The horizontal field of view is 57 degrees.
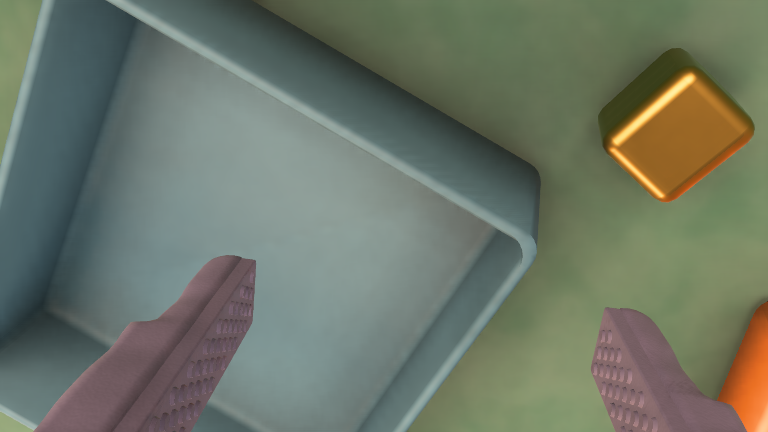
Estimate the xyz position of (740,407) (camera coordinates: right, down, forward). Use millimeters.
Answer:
(125, 67, 246)

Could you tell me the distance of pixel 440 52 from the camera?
24.2cm

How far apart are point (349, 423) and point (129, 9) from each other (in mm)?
199

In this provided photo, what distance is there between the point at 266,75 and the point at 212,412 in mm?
184

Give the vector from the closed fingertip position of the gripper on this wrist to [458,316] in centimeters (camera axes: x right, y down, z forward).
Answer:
(1.6, 1.1, 7.4)

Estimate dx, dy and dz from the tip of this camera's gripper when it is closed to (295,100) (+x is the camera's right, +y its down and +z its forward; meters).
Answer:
(-0.034, -0.056, 0.031)

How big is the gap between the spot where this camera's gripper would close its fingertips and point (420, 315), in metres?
0.118

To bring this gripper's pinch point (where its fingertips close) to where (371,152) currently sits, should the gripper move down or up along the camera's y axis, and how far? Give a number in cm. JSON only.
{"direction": "up", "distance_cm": 4.1}

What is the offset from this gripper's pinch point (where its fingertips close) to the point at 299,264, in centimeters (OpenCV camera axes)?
(-4.4, -0.4, 11.9)

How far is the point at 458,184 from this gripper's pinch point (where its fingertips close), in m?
0.050

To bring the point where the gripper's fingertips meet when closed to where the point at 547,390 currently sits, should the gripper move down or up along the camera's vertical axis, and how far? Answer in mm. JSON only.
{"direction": "down", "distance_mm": 48}

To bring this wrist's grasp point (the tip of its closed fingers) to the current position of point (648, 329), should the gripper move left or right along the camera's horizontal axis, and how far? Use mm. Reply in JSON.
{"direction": "right", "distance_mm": 47}

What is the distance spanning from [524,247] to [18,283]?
8.11 inches

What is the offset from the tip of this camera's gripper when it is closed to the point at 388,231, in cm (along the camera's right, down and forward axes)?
(-0.8, -1.7, 10.4)

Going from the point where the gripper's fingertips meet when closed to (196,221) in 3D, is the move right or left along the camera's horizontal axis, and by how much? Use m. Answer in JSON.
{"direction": "left", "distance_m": 0.086}

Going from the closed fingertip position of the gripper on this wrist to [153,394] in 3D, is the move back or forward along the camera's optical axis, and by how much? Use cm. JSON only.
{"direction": "back", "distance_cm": 5.8}

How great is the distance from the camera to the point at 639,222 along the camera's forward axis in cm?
25.1

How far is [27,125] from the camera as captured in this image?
0.735 ft

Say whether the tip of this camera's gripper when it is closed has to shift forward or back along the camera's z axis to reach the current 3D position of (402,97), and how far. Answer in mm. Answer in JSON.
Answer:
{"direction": "forward", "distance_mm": 73}

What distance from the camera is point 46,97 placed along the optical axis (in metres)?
0.225
